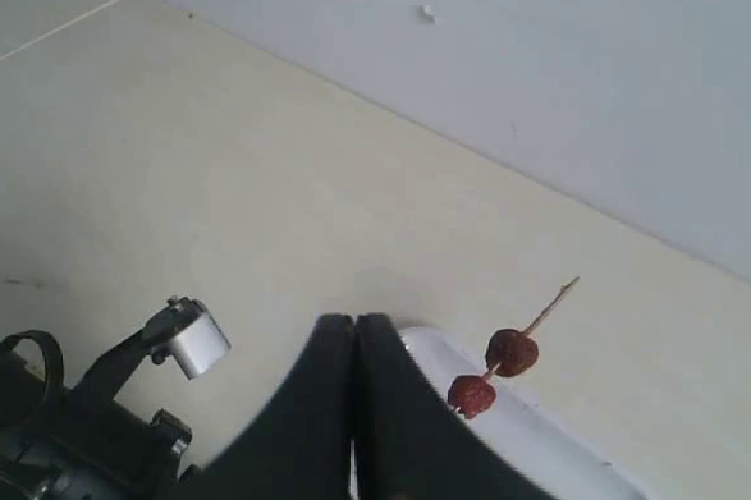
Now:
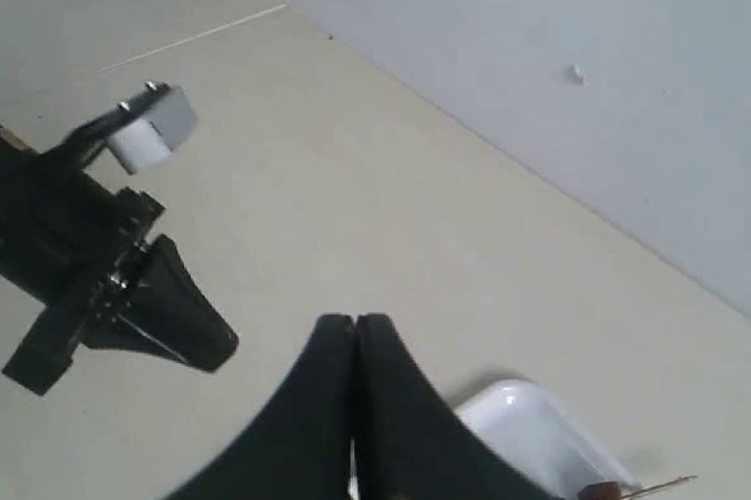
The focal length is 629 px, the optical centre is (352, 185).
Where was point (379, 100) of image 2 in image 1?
[247, 73]
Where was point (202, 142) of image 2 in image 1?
[62, 147]
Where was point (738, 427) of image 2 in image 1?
[625, 327]
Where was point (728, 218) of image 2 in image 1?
[587, 129]
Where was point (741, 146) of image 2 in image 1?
[584, 57]
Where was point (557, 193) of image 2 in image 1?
[434, 136]
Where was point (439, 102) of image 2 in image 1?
[308, 66]
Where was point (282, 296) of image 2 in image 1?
[167, 292]
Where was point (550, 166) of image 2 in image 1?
[423, 111]
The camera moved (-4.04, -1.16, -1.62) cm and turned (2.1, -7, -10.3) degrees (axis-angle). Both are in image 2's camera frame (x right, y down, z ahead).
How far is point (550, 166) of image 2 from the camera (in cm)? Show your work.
Same point in image 1: (423, 111)
Lens distortion: small
Corrected for the turn = (423, 111) rotated by (-2.1, 7, 10.3) degrees = (512, 154)
Disparity in x = 512 - 550 = -38 px
Pixels from centre = 512 - 352 = 160 px
Depth = (focal length * move right - pixels from centre * move ahead) / disparity = (629 * (-4.04) - 160 * (-1.62)) / (-38) = (-2541.16 - (-259.2)) / (-38) = -2281.96 / (-38) = 60.1 cm
